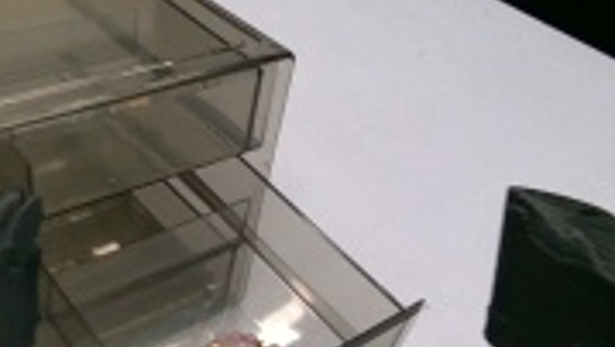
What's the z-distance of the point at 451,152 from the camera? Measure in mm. 395 mm
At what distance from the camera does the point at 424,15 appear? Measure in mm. 534 mm
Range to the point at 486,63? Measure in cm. 49.1 cm
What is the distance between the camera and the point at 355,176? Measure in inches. 14.1 in
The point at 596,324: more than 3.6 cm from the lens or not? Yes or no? yes
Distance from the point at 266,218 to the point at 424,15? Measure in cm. 33.5 cm
